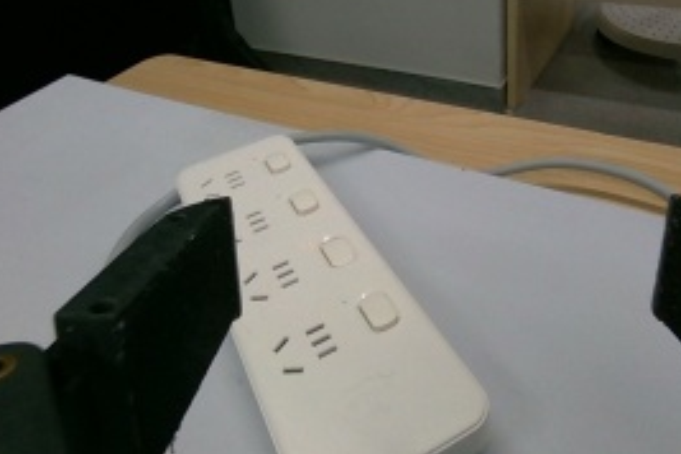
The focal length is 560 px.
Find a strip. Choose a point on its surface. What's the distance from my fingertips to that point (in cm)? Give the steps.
Where the fingertips would meet: pixel (443, 223), depth ≈ 11.2 cm
Strip: pixel (332, 317), depth ≈ 22.1 cm
Forward = object depth − fingertip depth = 22.1 − 11.2 = 10.9 cm
Right of the fingertips ≈ -3.5 cm
Down from the fingertips ≈ 4.4 cm
Total distance = √(forward² + right² + down²) = √(10.9² + (-3.5)² + 4.4²) = 12.3 cm
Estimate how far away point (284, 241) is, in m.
0.261
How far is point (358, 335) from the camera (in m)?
0.213
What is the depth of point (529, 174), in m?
0.346
